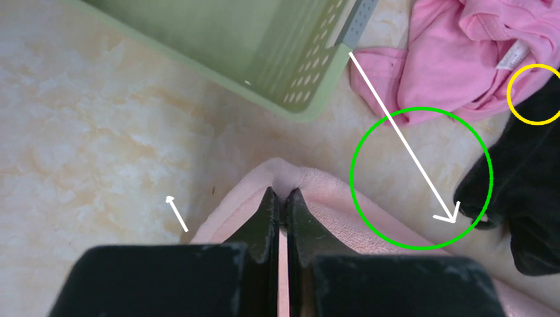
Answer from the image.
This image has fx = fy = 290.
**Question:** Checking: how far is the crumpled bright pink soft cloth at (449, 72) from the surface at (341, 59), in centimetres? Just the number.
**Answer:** 14.4

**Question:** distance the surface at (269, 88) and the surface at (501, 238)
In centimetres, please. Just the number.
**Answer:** 37.2

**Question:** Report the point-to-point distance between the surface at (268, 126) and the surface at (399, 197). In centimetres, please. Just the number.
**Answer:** 17.4

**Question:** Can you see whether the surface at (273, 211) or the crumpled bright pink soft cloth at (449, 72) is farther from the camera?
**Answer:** crumpled bright pink soft cloth at (449, 72)

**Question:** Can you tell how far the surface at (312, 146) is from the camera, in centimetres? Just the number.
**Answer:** 29.2

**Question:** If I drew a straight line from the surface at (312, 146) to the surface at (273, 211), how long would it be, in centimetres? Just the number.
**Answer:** 18.9

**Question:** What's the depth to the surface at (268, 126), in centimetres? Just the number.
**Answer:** 27.8

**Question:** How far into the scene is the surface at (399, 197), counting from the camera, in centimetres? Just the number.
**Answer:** 32.9

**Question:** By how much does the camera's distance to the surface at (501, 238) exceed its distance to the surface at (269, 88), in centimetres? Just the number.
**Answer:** 11.3

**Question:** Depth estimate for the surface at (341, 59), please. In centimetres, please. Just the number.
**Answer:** 19.7

